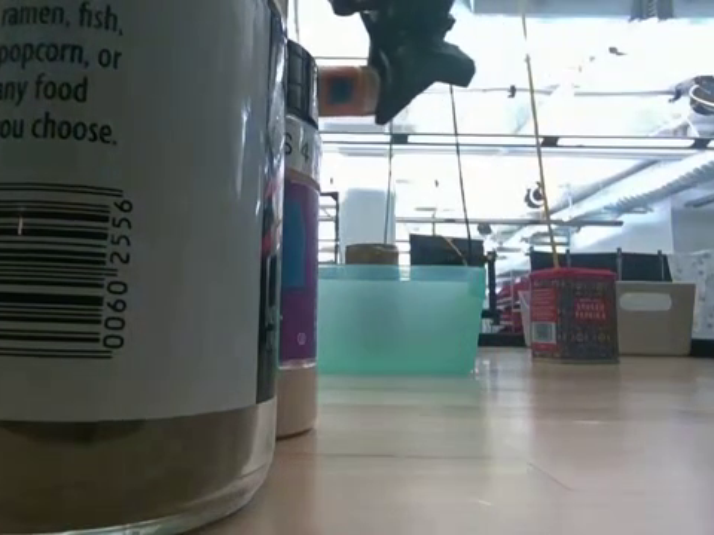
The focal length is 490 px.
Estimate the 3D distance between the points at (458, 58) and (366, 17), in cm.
14.0
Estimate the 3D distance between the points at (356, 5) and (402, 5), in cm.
4.4
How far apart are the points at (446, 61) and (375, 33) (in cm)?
12.3
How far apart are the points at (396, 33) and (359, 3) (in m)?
0.10
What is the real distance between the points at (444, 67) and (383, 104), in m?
0.10
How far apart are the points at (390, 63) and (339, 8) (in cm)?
5.9
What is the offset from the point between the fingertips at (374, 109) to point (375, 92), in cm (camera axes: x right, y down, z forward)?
0.2, -1.9, 0.7
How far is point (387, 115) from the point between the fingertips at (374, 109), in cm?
2.6
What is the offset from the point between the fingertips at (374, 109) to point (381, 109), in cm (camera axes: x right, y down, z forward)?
0.3, 0.9, -2.8
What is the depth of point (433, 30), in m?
0.41
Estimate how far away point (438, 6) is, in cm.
39.6
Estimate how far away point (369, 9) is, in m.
0.38
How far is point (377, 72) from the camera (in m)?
0.48
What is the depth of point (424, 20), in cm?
40.2
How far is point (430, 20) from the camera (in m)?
0.40
